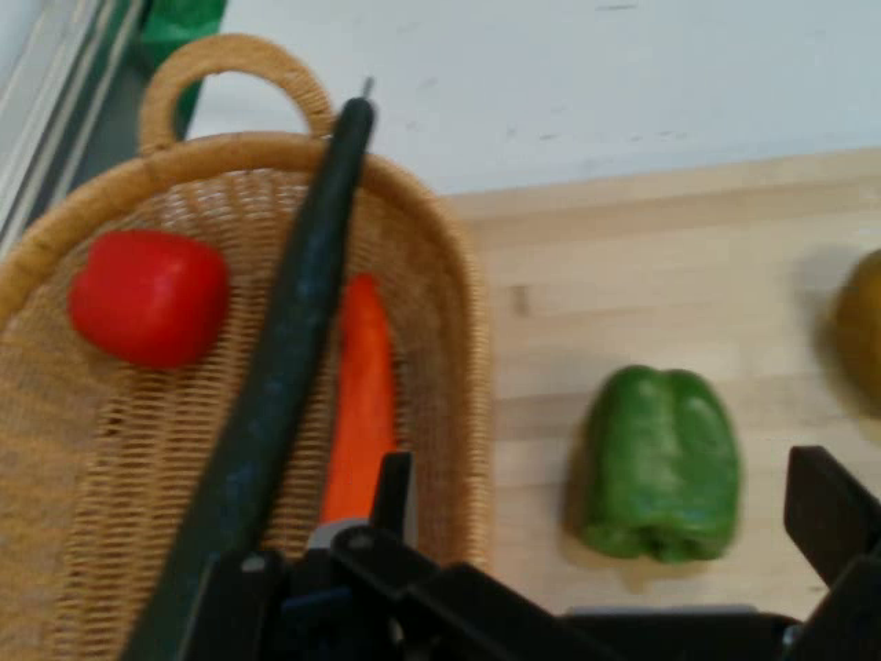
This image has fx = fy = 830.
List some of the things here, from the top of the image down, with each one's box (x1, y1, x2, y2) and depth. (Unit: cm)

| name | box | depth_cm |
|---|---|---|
| wicker basket | [0, 36, 490, 661] | 44.2 |
| dark green cucumber | [121, 98, 373, 661] | 35.1 |
| red tomato | [69, 230, 229, 368] | 40.8 |
| orange carrot | [321, 274, 396, 523] | 39.3 |
| green bell pepper | [582, 366, 741, 563] | 35.1 |

